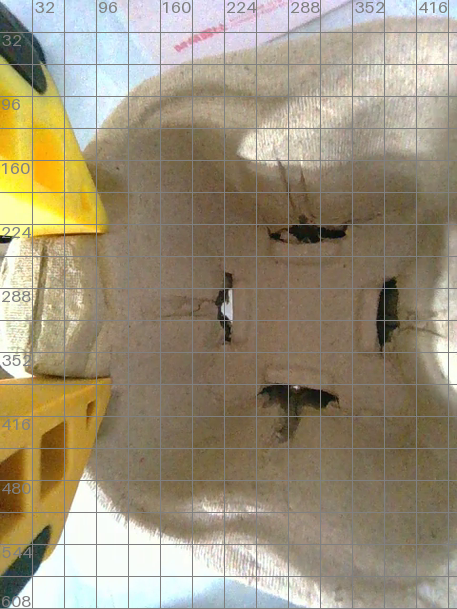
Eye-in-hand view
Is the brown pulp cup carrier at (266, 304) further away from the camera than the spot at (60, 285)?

yes

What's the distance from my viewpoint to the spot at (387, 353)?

about 3.9 inches

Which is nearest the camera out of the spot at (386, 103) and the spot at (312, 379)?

the spot at (386, 103)

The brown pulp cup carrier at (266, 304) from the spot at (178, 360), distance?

about 1.2 inches

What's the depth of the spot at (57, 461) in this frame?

about 2.8 inches

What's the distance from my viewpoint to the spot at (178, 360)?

about 4.0 inches

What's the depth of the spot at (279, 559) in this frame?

about 2.7 inches

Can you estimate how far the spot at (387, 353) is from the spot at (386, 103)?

about 2.4 inches

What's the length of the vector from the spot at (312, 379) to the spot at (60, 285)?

about 2.8 inches

